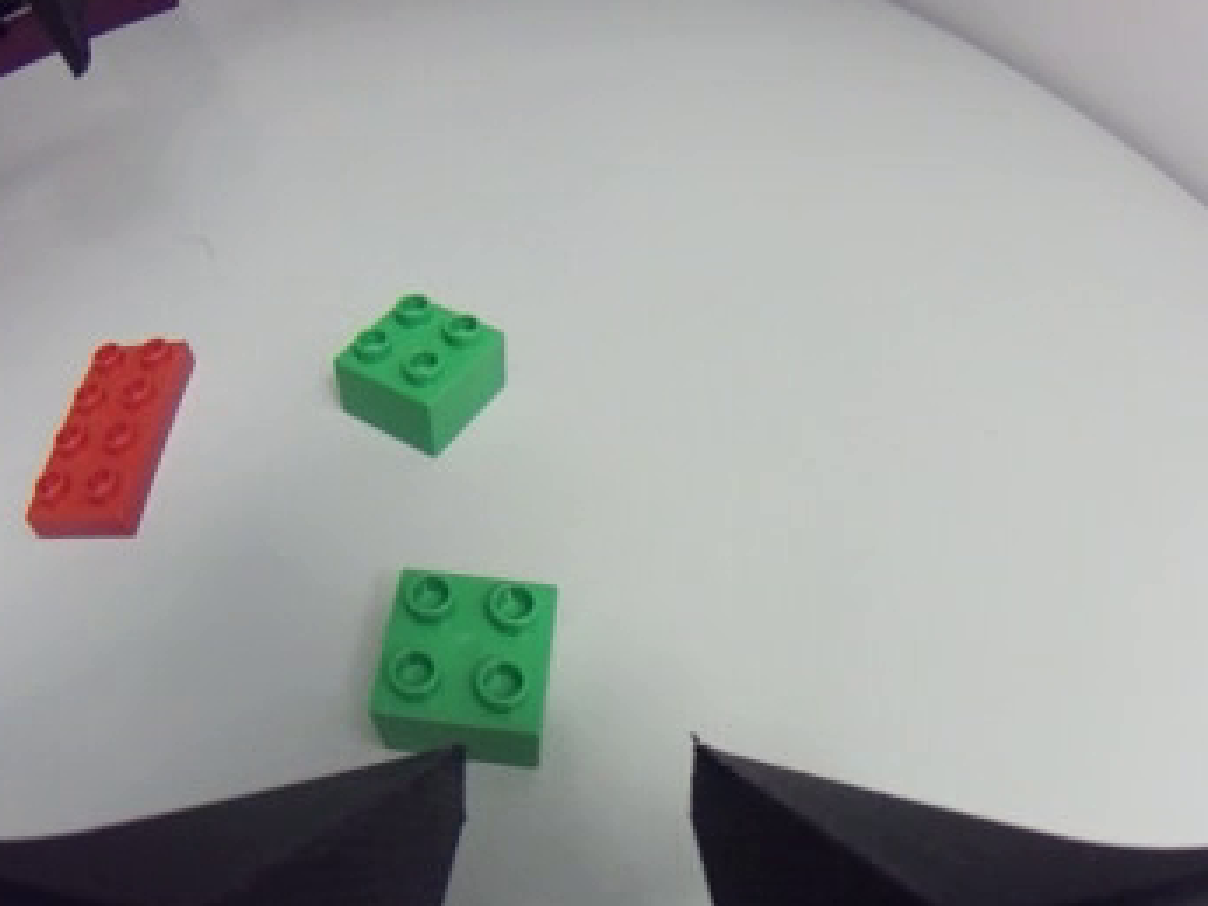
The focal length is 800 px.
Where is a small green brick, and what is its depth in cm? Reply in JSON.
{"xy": [460, 683], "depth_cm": 14.3}
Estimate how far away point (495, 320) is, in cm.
22.6
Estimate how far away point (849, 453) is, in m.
0.21
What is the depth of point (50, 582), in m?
0.17
